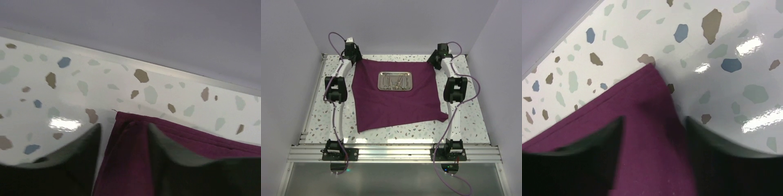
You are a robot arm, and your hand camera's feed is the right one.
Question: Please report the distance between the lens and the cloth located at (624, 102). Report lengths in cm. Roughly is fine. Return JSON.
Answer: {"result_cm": 18}

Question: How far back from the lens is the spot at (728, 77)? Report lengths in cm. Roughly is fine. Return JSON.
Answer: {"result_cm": 14}

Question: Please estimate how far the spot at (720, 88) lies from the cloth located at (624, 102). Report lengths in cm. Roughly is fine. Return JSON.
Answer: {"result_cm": 10}

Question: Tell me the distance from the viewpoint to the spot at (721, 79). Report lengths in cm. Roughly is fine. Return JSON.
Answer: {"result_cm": 15}

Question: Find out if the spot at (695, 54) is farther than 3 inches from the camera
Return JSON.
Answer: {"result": true}

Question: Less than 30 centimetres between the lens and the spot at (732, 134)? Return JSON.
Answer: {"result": true}

